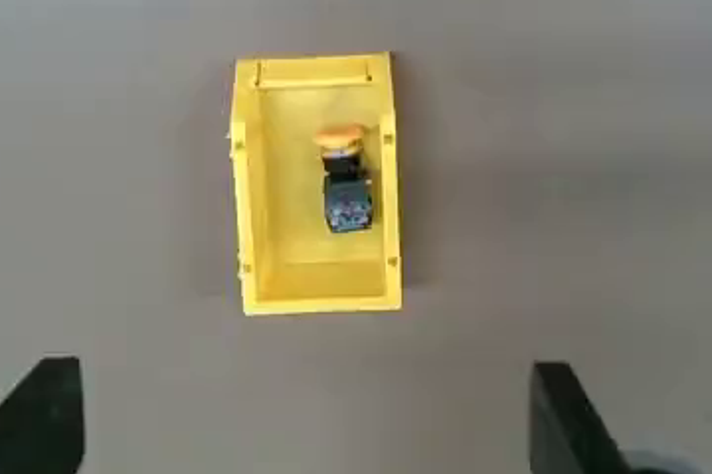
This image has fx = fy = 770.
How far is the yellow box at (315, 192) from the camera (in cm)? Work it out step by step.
True span: about 18.4 cm
Edge pixels: (310, 59), (321, 311)
Span in pixels = sqrt((321 - 310)^2 + (311 - 59)^2) = 252 px
Depth = focal length * true span / span in pixels = 770 * 18.4 / 252 = 56.2 cm
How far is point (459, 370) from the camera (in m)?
0.64
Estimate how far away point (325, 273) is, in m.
0.60
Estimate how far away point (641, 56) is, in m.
0.59
